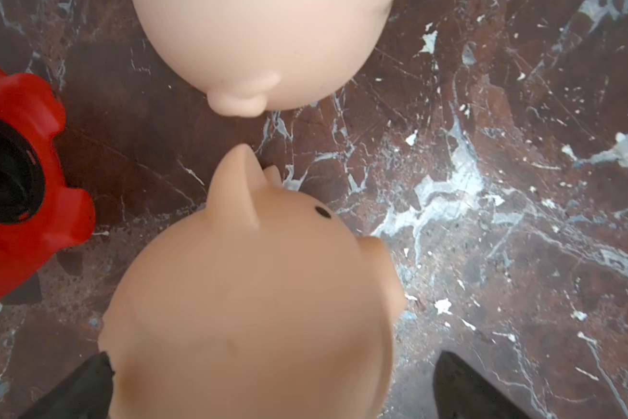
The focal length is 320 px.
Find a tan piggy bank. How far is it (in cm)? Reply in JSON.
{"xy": [249, 324], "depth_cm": 9.7}
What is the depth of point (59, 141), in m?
0.186
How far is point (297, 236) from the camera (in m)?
0.108
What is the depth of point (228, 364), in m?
0.095
